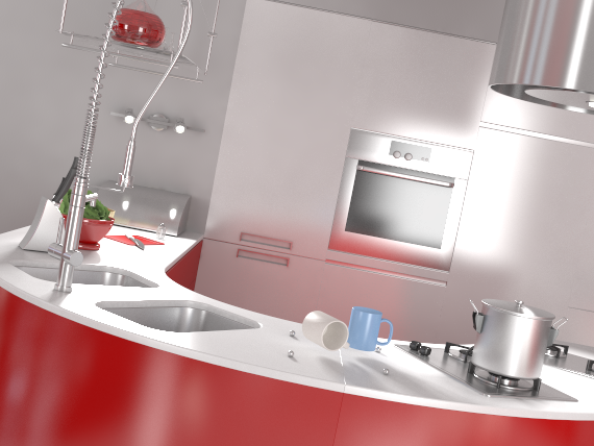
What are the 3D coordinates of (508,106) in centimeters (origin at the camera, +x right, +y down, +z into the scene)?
(100, -55, 440)

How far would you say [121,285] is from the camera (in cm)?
305

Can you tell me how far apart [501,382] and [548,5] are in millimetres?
969

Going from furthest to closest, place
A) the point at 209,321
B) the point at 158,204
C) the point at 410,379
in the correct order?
the point at 158,204
the point at 209,321
the point at 410,379

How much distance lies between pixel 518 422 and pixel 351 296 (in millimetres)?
2339

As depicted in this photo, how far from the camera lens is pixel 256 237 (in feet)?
14.7

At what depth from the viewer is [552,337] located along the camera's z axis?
2.35 meters

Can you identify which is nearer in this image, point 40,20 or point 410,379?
point 410,379

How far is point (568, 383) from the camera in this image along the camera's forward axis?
2.55m

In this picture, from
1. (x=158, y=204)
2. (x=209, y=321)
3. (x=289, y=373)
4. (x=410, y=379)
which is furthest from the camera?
(x=158, y=204)

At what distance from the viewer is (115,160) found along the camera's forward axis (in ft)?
14.6

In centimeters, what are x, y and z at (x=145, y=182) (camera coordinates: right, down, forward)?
(-73, -19, 445)

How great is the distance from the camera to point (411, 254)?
447 cm

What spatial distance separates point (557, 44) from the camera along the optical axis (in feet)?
7.66

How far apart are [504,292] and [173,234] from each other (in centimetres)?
162

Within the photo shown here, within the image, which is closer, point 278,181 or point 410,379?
point 410,379

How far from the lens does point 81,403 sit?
2.25 meters

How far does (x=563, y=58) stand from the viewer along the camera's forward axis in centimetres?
232

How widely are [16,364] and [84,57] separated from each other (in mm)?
2312

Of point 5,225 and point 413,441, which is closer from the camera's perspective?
point 413,441

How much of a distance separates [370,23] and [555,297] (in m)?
1.59

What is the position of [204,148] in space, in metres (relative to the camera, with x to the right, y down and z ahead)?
(-0.44, -0.36, 4.43)

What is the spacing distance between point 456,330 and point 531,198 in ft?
2.41
